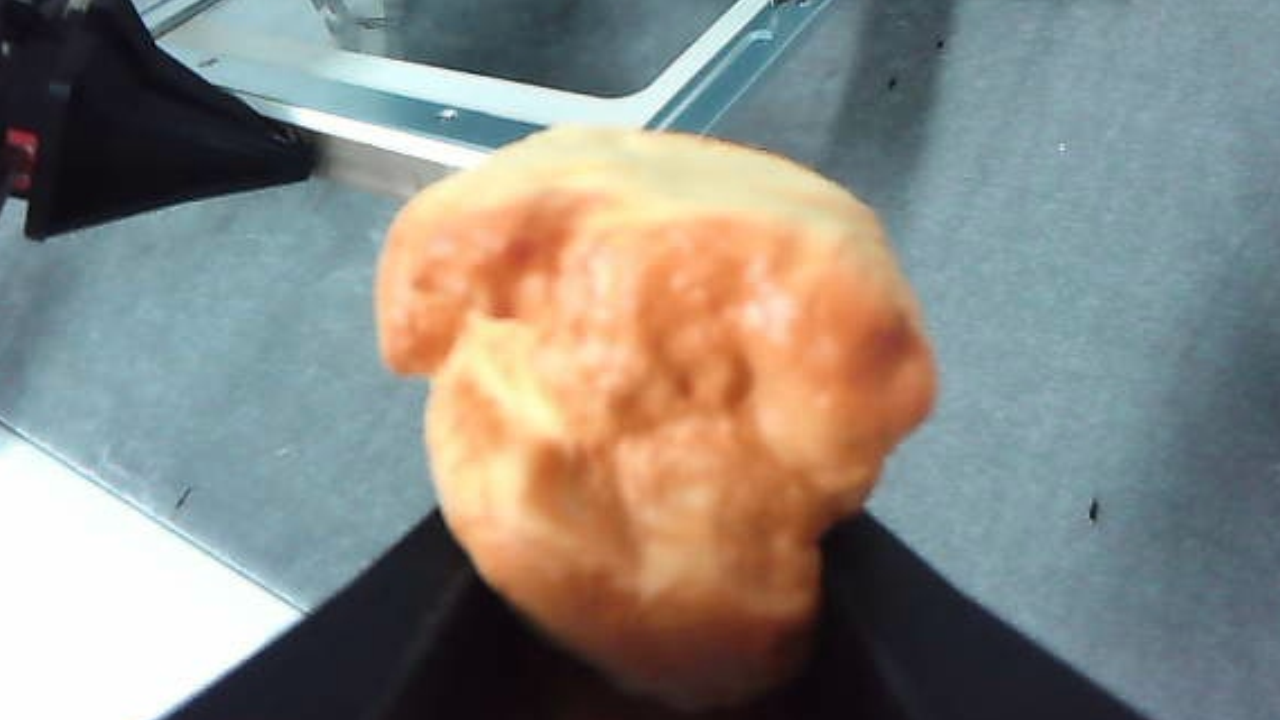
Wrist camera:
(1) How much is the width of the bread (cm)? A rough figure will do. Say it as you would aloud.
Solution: Four centimetres
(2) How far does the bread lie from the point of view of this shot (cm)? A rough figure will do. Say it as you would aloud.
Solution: Eight centimetres
